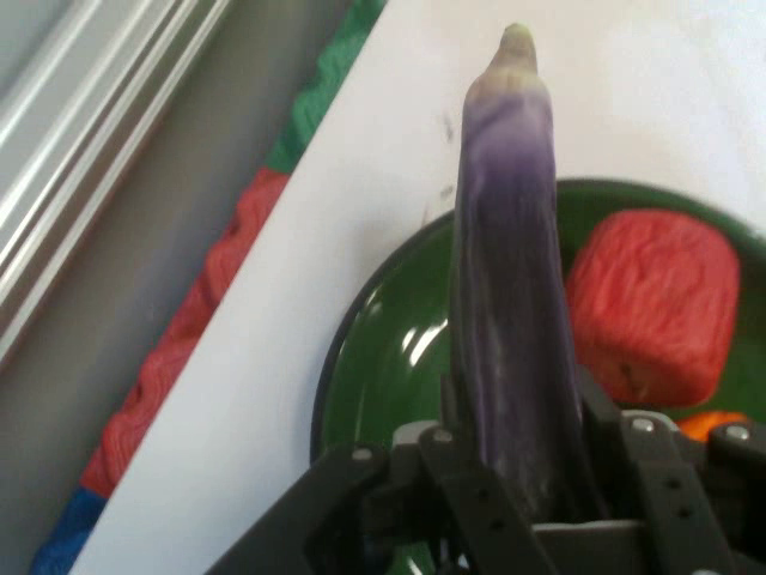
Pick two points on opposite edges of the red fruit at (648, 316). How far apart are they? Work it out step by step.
True size ≈ 7.7 cm
Endpoints: (640, 402), (660, 210)
Apparent size = √((660 - 640)² + (402 - 210)²) = 193 px
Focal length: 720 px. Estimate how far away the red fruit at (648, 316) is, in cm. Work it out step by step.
Distance = focal length × true size / apparent size = 720 × 7.7 / 193 = 28.7 cm
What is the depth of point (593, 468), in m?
0.153
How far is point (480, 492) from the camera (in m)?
0.113
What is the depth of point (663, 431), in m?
0.134
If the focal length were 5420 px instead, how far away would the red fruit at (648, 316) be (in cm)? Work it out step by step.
Distance = focal length × true size / apparent size = 5420 × 7.7 / 193 = 216.2 cm
